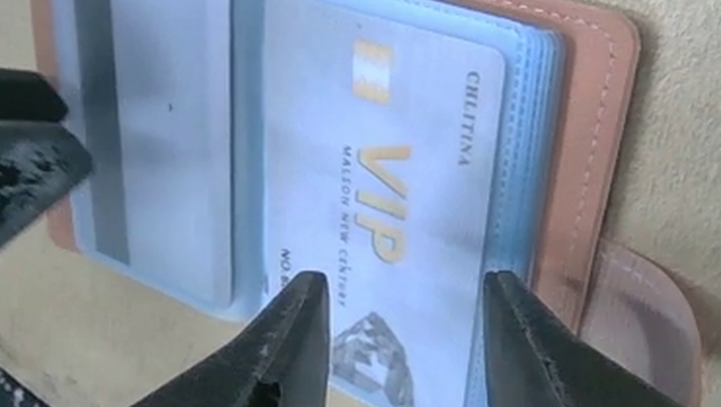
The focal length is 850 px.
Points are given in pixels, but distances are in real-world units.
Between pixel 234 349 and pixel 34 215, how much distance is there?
92mm

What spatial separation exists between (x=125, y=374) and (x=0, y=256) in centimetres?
7.6

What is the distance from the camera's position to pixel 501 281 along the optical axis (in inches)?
5.27

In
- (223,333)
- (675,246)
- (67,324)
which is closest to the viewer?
(675,246)

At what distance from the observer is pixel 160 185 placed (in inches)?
8.44

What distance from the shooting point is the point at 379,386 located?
19.1 cm

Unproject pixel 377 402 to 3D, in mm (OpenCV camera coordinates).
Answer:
(4, 45, 194)

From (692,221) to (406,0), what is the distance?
6.3cm

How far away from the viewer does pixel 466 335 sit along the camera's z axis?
169 millimetres

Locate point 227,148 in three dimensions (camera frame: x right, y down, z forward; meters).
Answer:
(-0.030, -0.012, 0.194)

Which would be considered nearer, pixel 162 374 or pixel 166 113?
pixel 166 113

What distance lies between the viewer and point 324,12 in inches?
6.48

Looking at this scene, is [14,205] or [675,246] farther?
[14,205]

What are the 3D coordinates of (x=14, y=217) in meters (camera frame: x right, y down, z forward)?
(-0.071, 0.003, 0.179)

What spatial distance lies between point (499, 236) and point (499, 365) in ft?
0.14

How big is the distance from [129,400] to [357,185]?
0.16m

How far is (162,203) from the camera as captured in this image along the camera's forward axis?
0.22 m

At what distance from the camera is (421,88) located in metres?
0.15

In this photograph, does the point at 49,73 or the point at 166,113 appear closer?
the point at 166,113

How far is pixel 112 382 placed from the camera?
0.30 metres

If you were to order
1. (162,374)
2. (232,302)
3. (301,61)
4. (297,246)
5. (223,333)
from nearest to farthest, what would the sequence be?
(301,61)
(297,246)
(232,302)
(223,333)
(162,374)

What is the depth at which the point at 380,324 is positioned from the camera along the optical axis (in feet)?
0.60

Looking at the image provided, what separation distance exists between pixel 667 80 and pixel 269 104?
0.272 ft
